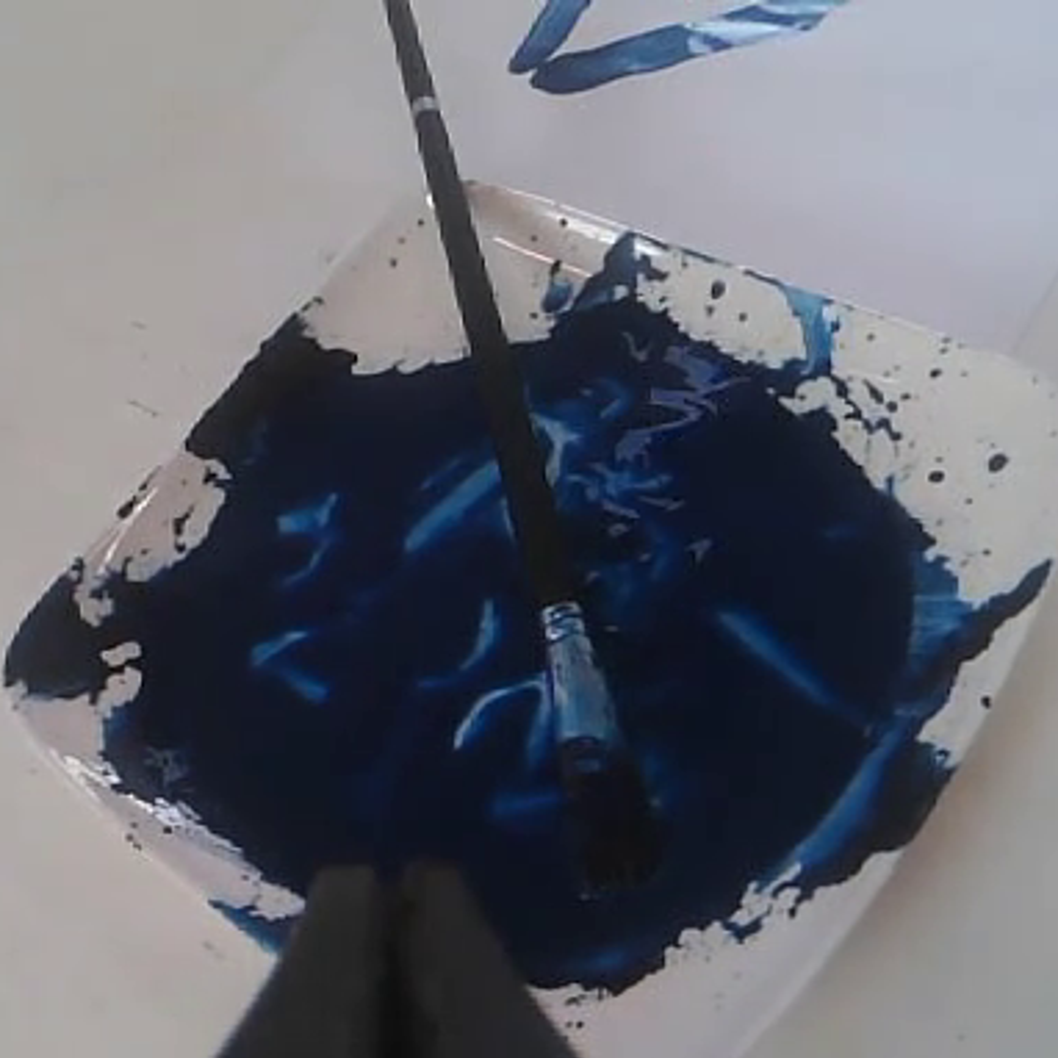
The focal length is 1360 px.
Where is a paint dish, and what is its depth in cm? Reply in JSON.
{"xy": [812, 491], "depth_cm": 37.4}
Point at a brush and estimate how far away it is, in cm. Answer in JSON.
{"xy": [605, 787], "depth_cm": 34.5}
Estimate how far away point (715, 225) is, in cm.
43.9
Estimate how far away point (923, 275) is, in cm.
40.9
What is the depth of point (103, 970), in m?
0.357
